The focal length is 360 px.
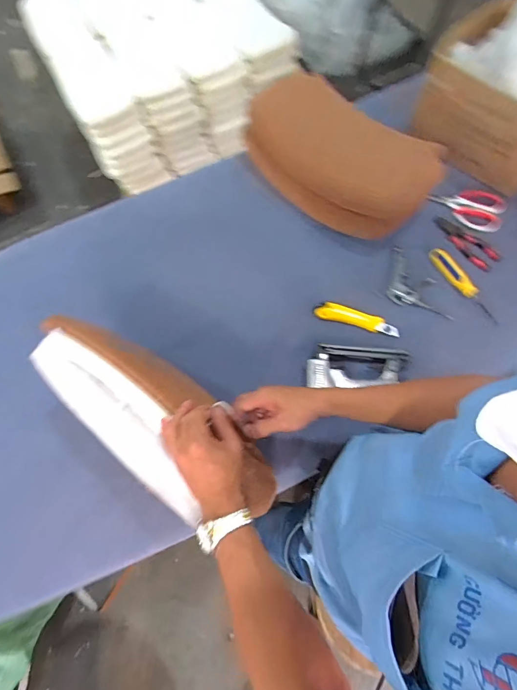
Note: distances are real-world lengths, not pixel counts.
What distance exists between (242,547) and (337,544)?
108 millimetres

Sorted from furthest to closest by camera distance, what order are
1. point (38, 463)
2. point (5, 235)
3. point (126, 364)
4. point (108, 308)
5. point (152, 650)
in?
point (5, 235)
point (152, 650)
point (108, 308)
point (38, 463)
point (126, 364)

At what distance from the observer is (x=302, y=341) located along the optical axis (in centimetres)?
75.2

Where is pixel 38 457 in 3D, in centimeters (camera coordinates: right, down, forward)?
(-41.8, 21.2, 69.1)

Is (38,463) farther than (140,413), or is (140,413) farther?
(38,463)

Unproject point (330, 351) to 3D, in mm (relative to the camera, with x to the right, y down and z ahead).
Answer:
(142, 12, 714)

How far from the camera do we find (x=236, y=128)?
5.106ft

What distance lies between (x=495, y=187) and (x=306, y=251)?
42.4cm

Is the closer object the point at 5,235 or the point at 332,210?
the point at 332,210

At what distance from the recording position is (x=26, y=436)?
70.1 centimetres

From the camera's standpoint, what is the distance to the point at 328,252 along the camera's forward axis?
2.629 feet

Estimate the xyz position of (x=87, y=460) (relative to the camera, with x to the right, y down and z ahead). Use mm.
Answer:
(-323, 218, 690)

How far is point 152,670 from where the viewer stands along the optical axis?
3.881 feet

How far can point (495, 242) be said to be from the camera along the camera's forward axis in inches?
30.43

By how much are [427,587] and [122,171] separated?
1792 millimetres

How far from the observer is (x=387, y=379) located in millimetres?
685

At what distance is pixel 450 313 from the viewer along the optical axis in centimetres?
73.1

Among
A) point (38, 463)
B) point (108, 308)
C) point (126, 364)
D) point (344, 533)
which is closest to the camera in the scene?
point (344, 533)

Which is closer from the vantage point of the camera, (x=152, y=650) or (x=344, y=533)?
(x=344, y=533)

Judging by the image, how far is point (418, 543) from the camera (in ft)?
0.809

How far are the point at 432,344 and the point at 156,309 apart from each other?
580 mm

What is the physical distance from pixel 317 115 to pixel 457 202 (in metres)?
0.365

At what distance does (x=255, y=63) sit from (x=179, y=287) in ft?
3.591
